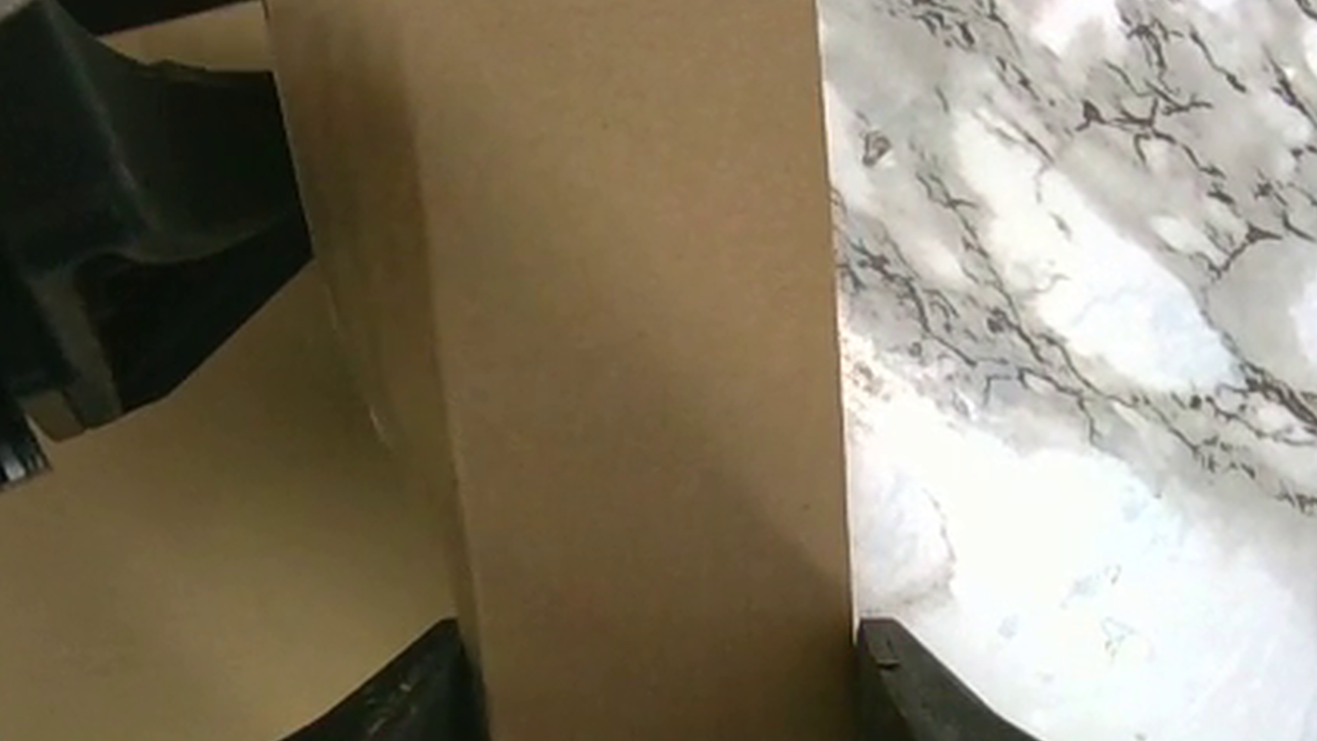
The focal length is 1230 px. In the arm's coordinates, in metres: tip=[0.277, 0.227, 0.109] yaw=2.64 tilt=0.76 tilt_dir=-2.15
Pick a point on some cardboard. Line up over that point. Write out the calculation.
Cardboard: pixel (555, 104)
Going straight down, the gripper lands at: (668, 647)
Error right in the picture ≈ -0.011 m
Error up in the picture ≈ 0.061 m
Picture right, in the arm's axes = (cos(yaw), sin(yaw)) = (cos(2.64), sin(2.64)) = (-0.877, 0.481)
Picture up, in the arm's axes = (-sin(yaw), cos(yaw)) = (-0.481, -0.877)
Move = error right * picture right + error up * picture up = -0.011 * (-0.877, 0.481) + 0.061 * (-0.481, -0.877) = (-0.020, -0.059) m
Target = tip + move = (0.277, 0.227) + (-0.020, -0.059) = (0.257, 0.168) m
Length of the move = sqrt((-0.020)^2 + (-0.059)^2) = 0.062 m
Already lined up (within 0.02 m)? 0.062 >= 0.02, so no
